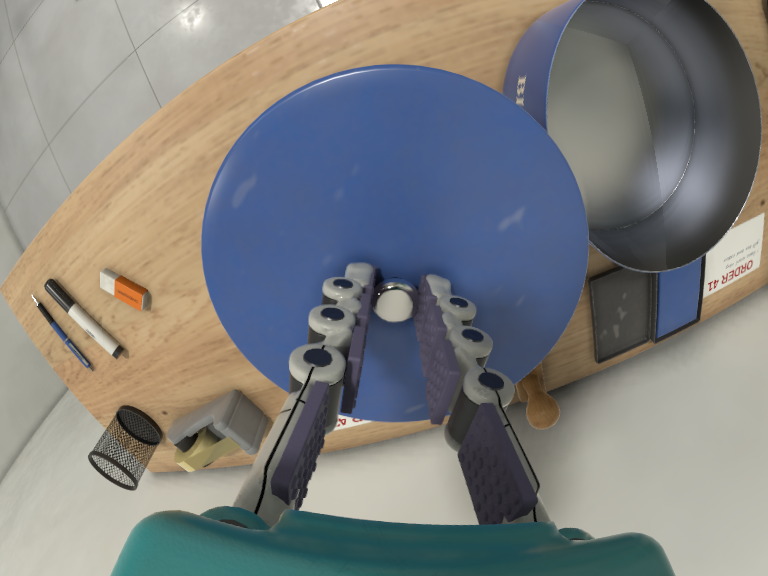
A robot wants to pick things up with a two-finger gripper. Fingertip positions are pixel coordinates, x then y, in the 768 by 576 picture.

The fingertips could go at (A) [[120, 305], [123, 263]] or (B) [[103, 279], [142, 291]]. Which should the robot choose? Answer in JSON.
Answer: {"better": "A", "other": "finger_hits_object"}

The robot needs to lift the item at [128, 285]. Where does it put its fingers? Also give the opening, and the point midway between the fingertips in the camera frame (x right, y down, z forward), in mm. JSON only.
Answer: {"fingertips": [[99, 257], [150, 319]], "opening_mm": 88, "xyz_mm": [-275, 1, 312]}

